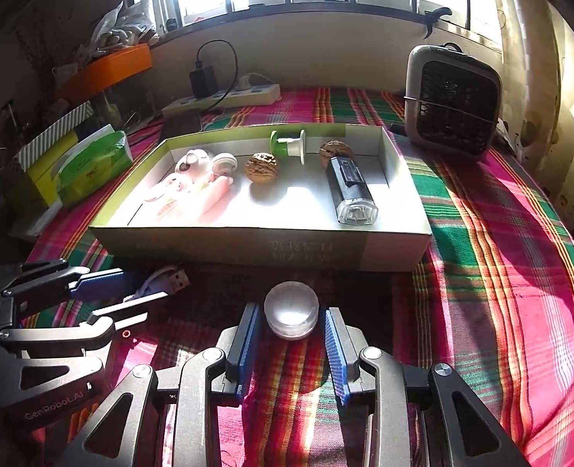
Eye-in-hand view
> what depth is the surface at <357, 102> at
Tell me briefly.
Maybe 15.0 inches.
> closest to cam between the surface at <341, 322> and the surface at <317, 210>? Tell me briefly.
The surface at <341, 322>, by the look of it.
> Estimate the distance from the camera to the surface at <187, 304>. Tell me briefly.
It's 5.4 inches away.
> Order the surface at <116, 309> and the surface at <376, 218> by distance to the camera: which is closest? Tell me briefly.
the surface at <116, 309>
